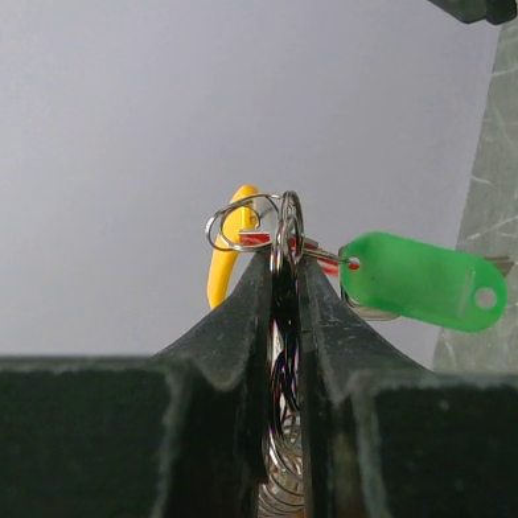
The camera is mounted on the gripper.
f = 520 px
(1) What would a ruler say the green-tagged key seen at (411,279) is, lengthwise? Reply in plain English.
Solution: Along its longest axis, the green-tagged key seen at (411,279) measures 5.0 centimeters.
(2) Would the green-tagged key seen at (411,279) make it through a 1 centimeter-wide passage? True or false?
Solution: False
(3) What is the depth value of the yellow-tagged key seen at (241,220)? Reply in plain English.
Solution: The camera sees the yellow-tagged key seen at (241,220) at a depth of 18.8 centimeters.
